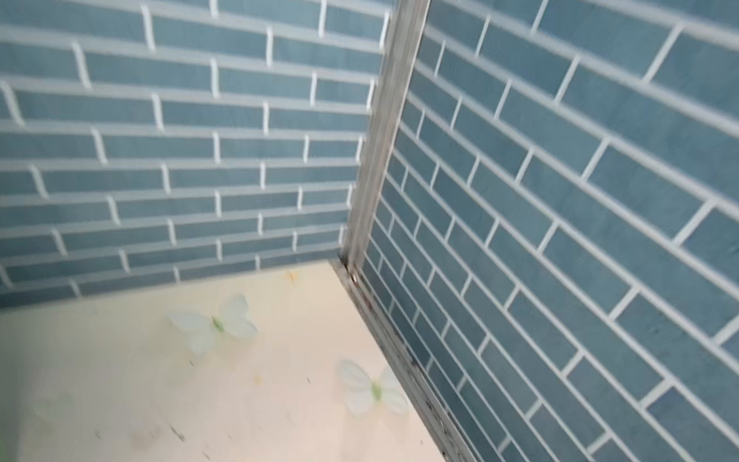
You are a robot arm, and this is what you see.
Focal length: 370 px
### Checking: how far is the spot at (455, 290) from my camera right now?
518mm

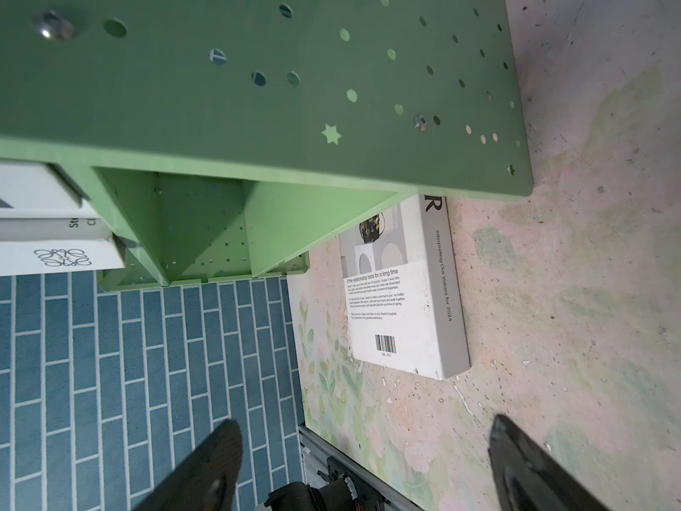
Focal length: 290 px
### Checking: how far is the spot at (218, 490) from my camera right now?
80mm

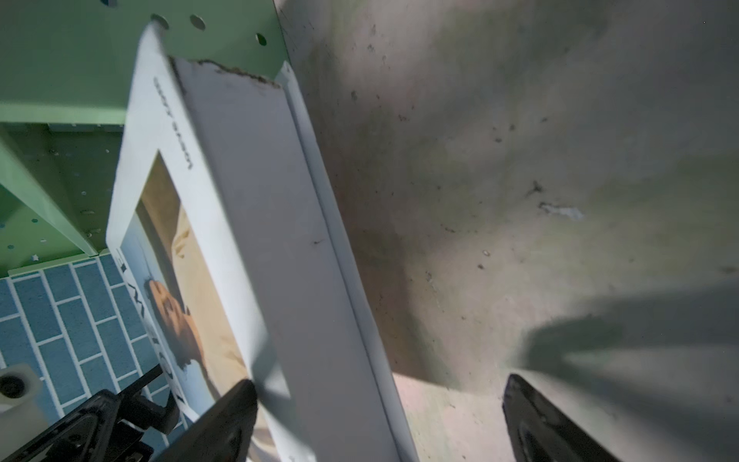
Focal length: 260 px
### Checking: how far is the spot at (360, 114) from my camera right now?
127mm

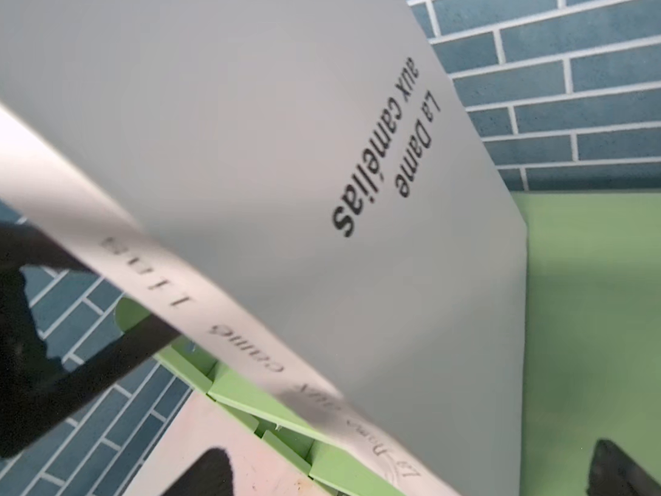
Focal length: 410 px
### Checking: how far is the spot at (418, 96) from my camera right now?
171mm

